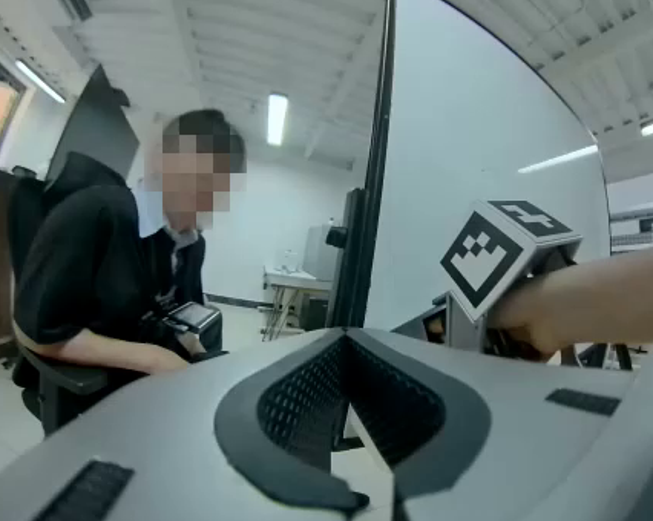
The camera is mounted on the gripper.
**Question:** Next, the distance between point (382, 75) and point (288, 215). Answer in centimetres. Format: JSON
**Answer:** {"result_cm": 347.0}

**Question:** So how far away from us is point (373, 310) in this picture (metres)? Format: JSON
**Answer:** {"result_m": 0.298}

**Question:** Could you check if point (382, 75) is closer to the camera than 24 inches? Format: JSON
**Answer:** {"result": true}

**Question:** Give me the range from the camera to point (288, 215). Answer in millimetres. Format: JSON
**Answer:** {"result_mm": 3671}

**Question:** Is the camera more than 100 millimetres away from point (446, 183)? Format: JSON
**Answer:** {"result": true}

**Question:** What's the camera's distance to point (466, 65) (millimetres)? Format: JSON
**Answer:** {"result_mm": 352}

